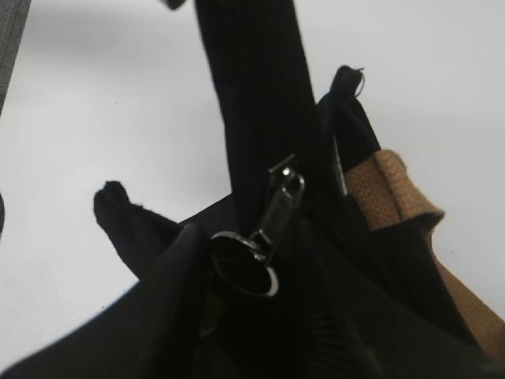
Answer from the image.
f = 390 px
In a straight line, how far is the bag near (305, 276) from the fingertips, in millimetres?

26

